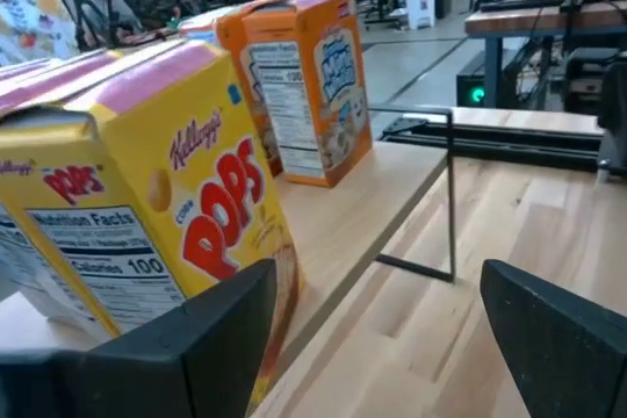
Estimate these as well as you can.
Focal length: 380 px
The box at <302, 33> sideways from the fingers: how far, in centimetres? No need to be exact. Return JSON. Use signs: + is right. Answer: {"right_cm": -4}
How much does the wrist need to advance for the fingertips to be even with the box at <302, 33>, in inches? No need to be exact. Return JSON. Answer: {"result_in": 6}
